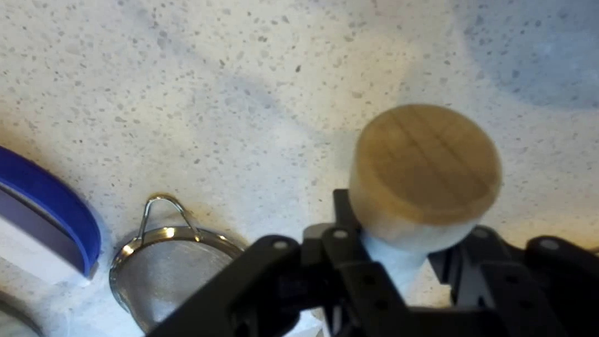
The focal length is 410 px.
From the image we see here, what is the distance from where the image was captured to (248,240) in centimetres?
28.4

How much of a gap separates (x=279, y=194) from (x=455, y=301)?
15.0 cm

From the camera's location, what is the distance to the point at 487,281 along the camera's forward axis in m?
0.10

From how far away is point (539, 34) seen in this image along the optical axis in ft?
0.70

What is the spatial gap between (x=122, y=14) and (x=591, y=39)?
24.2cm

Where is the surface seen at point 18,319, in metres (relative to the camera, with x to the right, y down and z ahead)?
(-0.202, 0.109, 0.298)

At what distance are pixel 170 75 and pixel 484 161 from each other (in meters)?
0.16

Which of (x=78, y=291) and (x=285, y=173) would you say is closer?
(x=285, y=173)

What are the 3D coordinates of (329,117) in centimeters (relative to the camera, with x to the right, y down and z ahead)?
(1.7, -2.9, 23.2)

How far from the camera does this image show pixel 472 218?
0.339 ft

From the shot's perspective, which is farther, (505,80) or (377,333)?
(505,80)

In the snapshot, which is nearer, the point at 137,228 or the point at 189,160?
the point at 189,160

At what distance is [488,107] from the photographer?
0.774 ft

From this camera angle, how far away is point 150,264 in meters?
0.28

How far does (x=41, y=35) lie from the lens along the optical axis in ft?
0.65

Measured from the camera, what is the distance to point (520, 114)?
241mm

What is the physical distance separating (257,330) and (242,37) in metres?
0.15
